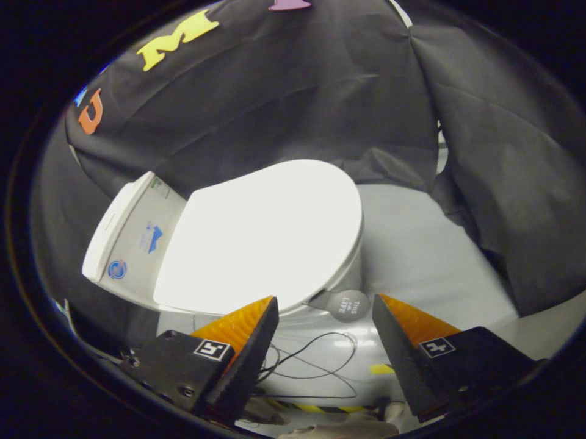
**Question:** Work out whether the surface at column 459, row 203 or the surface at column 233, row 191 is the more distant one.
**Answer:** surface at column 459, row 203

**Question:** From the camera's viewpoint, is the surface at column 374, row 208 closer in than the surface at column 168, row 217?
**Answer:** No

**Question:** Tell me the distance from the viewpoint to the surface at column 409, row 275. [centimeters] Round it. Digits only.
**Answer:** 55

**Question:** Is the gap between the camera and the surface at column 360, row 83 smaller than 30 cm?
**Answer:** No

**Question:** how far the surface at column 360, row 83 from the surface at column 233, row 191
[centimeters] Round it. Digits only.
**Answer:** 72

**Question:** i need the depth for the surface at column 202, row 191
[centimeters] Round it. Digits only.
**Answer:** 52

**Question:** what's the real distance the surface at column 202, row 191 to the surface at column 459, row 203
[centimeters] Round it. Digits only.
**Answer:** 95

